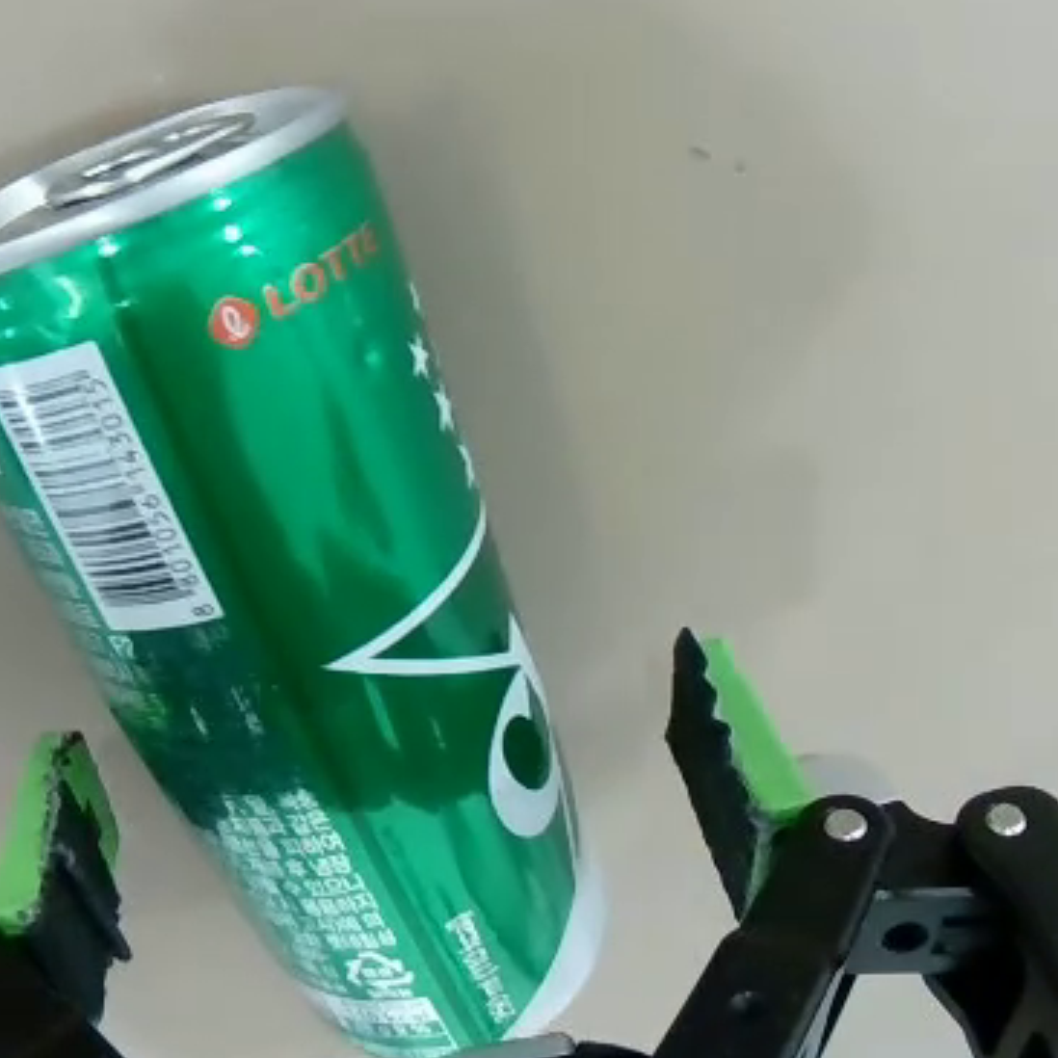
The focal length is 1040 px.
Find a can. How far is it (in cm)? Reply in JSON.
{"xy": [183, 365], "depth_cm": 9.7}
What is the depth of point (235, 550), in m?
0.104
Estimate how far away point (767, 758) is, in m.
0.120
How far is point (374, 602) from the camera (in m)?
0.111
